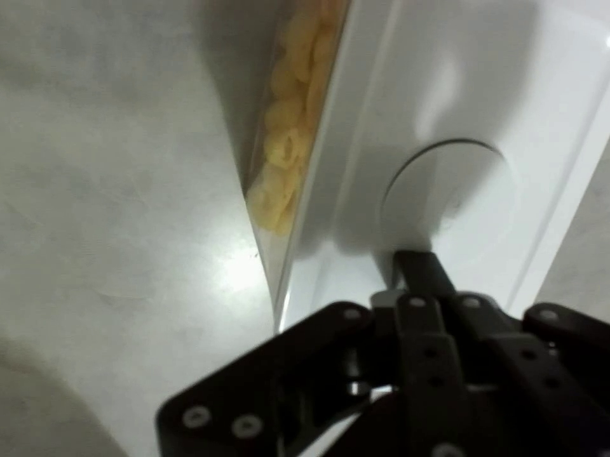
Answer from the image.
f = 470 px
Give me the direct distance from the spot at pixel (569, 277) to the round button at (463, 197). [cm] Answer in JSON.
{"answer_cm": 31.5}

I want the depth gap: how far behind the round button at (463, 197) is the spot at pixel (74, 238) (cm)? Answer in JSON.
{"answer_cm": 14.1}

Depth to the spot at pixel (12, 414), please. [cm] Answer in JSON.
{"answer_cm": 34.6}

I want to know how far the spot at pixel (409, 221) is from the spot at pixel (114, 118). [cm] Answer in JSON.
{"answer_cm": 19.8}

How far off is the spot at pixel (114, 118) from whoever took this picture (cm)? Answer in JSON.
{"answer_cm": 28.1}

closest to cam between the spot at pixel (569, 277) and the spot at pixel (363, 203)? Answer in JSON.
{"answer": "spot at pixel (363, 203)"}

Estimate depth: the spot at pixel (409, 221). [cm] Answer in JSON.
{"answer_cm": 16.5}

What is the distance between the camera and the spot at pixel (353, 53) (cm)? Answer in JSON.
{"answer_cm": 13.9}

